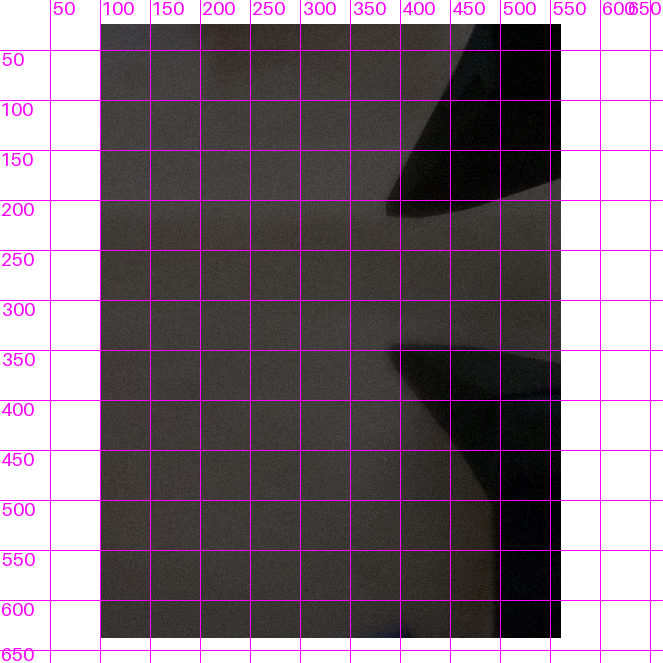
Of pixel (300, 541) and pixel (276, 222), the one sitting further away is pixel (276, 222).
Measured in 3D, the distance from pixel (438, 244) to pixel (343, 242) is 0.041m.
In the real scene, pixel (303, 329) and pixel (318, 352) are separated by 0.012m, point to point.
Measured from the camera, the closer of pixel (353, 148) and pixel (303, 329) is pixel (303, 329).
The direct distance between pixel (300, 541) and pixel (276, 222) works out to 0.135m.
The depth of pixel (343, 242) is 0.184m.
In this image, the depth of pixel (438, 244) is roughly 0.174m.
